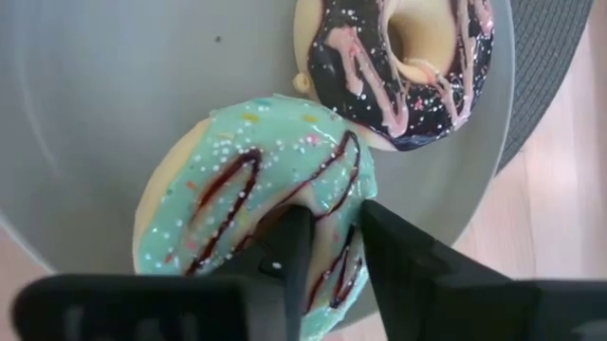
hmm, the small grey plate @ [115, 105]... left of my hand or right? Left.
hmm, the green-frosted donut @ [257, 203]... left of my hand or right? Left.
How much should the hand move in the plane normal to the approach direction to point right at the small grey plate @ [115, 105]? 73 mm to the left; 40 mm up.
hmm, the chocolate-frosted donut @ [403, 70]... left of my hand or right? Right.
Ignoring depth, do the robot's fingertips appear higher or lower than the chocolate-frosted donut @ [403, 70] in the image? Lower.
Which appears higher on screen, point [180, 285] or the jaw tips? The jaw tips.
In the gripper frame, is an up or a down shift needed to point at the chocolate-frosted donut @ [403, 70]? Up.
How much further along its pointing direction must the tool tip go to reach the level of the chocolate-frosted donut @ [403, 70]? About 19 mm.
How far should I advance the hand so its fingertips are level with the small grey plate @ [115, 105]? About 7 mm.
